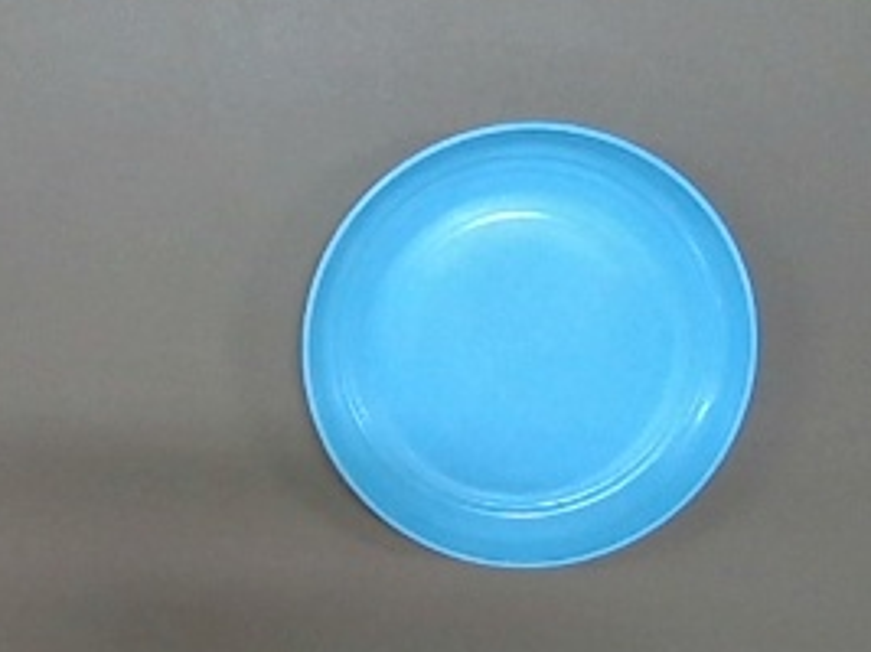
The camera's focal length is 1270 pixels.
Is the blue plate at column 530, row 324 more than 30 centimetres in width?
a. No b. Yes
a
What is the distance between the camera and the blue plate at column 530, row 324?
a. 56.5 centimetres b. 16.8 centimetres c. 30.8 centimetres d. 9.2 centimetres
a
